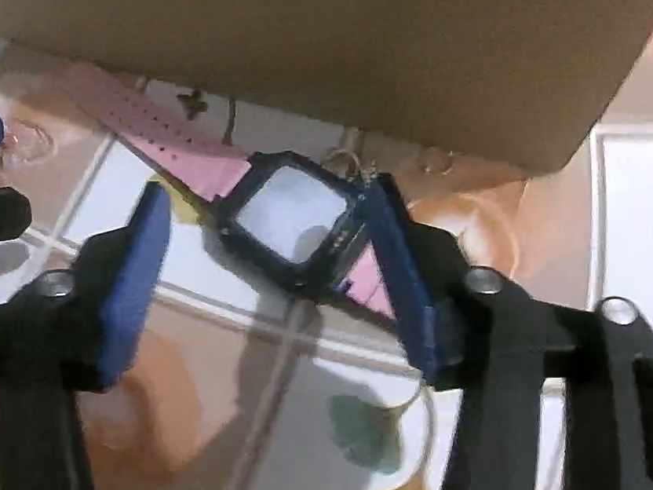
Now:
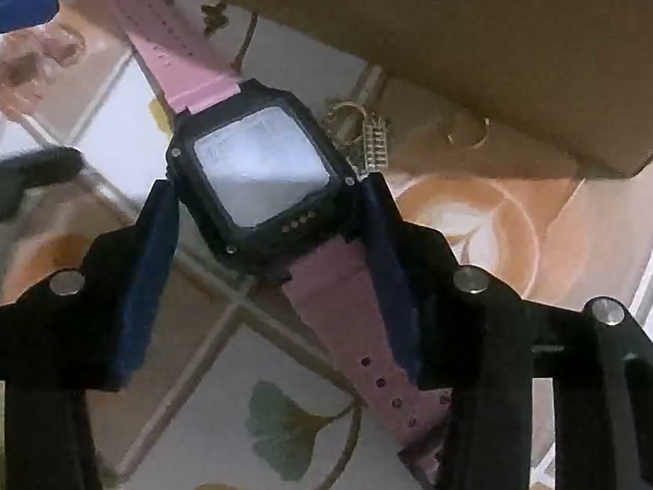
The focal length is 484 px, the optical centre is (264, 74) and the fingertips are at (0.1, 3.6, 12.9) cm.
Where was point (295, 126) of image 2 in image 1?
[308, 177]
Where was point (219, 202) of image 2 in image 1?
[272, 251]
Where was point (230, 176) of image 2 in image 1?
[275, 231]
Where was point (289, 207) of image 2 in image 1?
[327, 236]
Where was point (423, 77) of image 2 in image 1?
[389, 130]
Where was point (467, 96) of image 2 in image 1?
[427, 139]
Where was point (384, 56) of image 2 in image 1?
[355, 119]
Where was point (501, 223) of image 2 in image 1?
[481, 223]
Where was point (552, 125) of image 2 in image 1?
[497, 147]
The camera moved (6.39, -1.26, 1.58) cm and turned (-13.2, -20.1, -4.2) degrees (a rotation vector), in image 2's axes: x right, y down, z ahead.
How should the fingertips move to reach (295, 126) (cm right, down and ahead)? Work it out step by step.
Same point in image 1: (308, 177)
Lens distortion: small
Corrected for the turn = (308, 177) rotated by (13.2, 20.1, 4.2) degrees = (485, 77)
Shift in x = 485 - 295 = 190 px
Pixels from centre = 485 - 264 = 221 px
Depth = (focal length · move right - pixels from centre · move ahead) / shift = (484 · 6.39 - 221 · 1.58) / 190 = (3092.76 - 349.18) / 190 = 2743.58 / 190 = 14.4 cm
Right of the camera = (x - centre x) · depth / focal length = (295 - 264) · 14.4 / 484 = 0.9 cm
Down from the camera = (y - centre y) · depth / focal length = (126 - 74) · 14.4 / 484 = 1.5 cm
From the fingertips = (right, down, depth) - fingertips = (0.9, 1.5, 14.4) - (0.1, 3.6, 12.9) = (0.8, -2.1, 1.5) cm
Would the fingertips close on that exact spot? no
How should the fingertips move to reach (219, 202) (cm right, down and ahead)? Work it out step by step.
Same point in image 1: (272, 251)
Lens distortion: small
Corrected for the turn = (272, 251) rotated by (13.2, 20.1, 4.2) degrees = (436, 145)
Shift in x = 436 - 219 = 217 px
Pixels from centre = 436 - 264 = 172 px
Depth = (focal length · move right - pixels from centre · move ahead) / shift = (484 · 6.39 - 172 · 1.58) / 217 = (3092.76 - 271.76) / 217 = 2821 / 217 = 13.0 cm
Right of the camera ≈ -1.2 cm
Down from the camera ≈ 3.6 cm
From the fingertips = (right, down, depth) - fingertips = (-1.2, 3.6, 13.0) - (0.1, 3.6, 12.9) = (-1.3, 0.0, 0.1) cm
Would the fingertips close on that exact spot? yes
